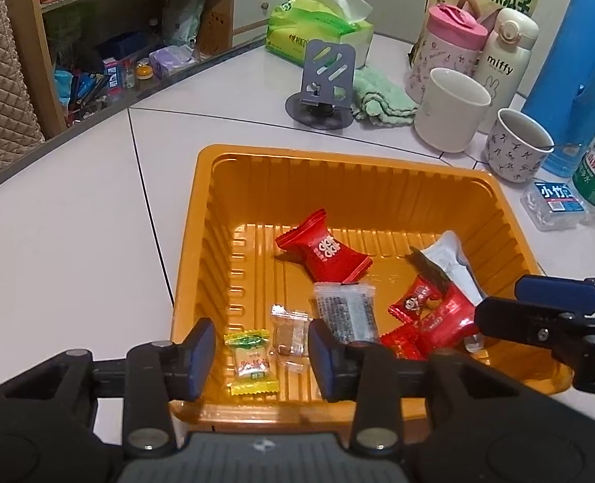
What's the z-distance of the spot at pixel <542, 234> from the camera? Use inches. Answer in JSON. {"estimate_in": 16.0}
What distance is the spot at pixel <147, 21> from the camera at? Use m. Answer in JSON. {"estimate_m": 1.116}
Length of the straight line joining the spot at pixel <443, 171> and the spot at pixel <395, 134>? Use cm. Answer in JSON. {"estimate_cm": 16.0}
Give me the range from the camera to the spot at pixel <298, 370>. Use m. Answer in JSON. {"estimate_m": 0.265}
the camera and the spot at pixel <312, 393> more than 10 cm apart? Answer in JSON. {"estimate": true}
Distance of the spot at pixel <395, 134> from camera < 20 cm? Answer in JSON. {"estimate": false}
